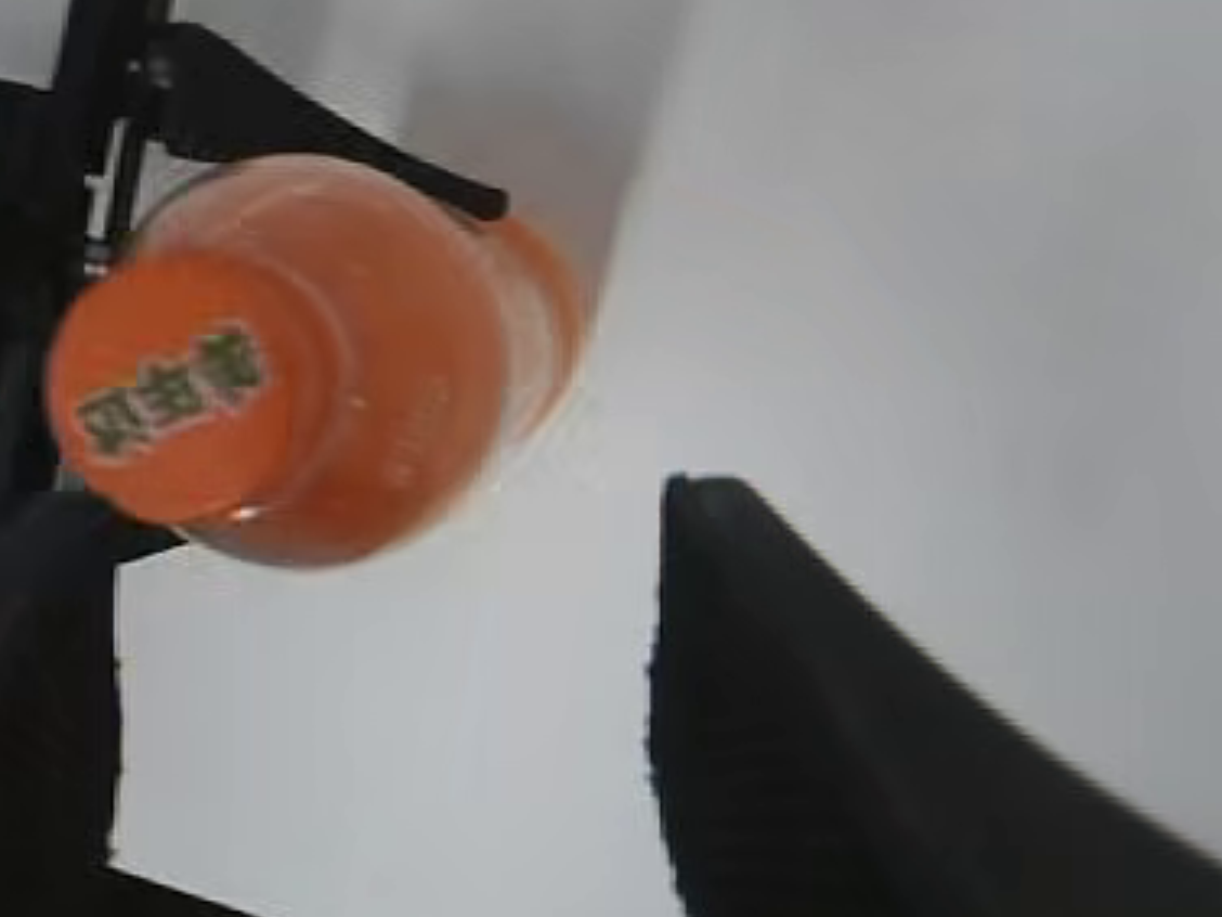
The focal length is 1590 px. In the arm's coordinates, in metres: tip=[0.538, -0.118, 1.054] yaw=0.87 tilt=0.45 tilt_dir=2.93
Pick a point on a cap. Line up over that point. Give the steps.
Cap: at (196, 395)
Where the gripper would land: (618, 341)
Error right in the picture: about -0.031 m
Error up in the picture: about 0.010 m, ignoring height (the point only appears below the landing spot because of the viewpoint)
Picture right, in the arm's axes = (cos(yaw), sin(yaw)) = (cos(0.87), sin(0.87)) = (0.645, 0.764)
Picture up, in the arm's axes = (-sin(yaw), cos(yaw)) = (-0.764, 0.645)
Move = error right * picture right + error up * picture up = -0.031 * (0.645, 0.764) + 0.010 * (-0.764, 0.645) = (-0.028, -0.017) m
Goal = tip + move = (0.538, -0.118) + (-0.028, -0.017) = (0.510, -0.135) m
Length of the move = sqrt((-0.028)^2 + (-0.017)^2) = 0.033 m
Lined up already (within 0.02 m)? 0.033 >= 0.02, so no
